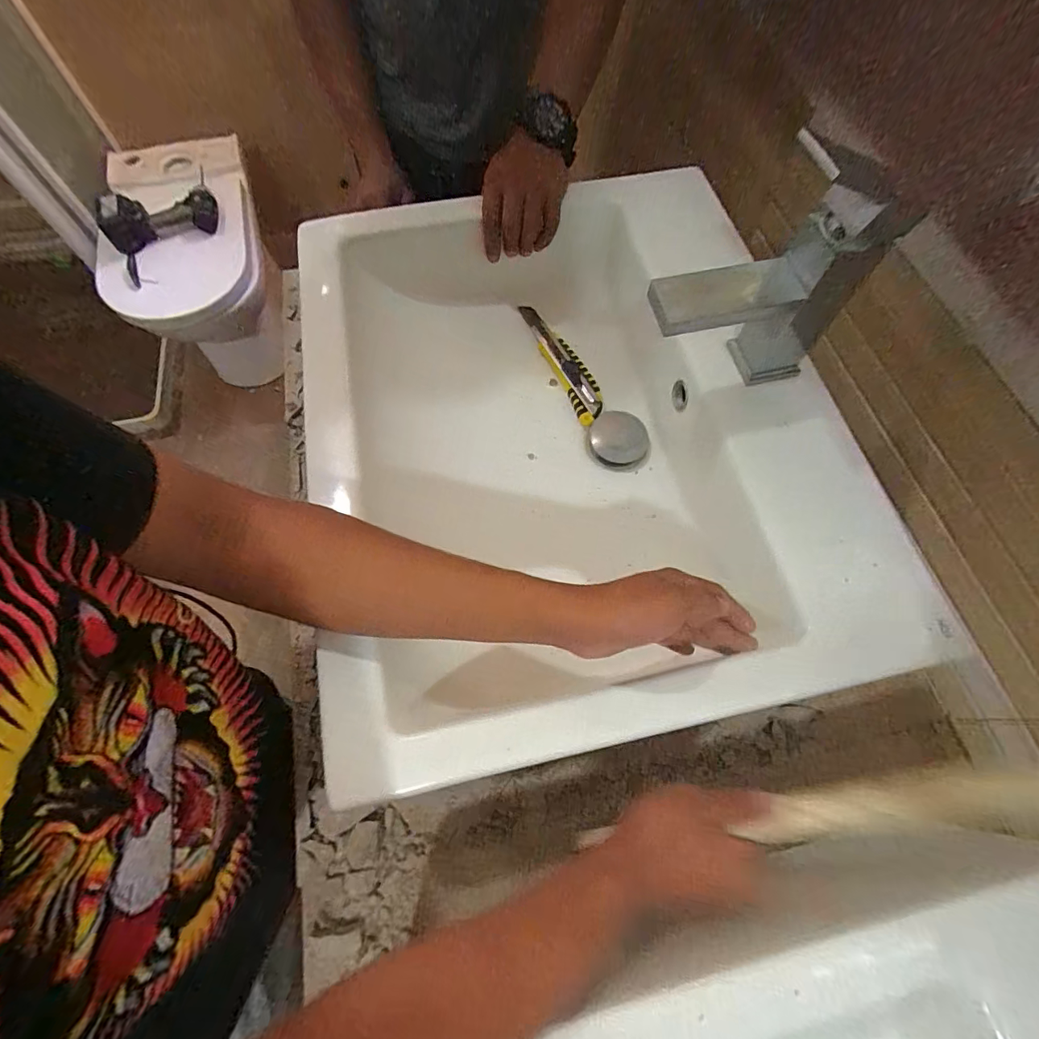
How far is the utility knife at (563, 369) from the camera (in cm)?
54.4
